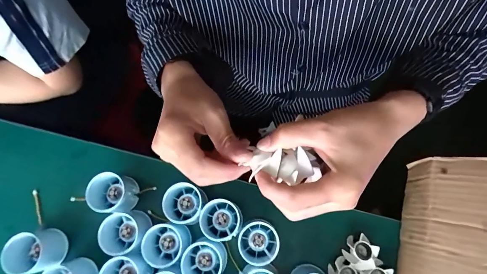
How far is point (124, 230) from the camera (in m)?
0.347
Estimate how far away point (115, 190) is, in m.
0.359
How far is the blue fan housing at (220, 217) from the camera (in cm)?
38.1
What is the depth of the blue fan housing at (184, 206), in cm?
37.9
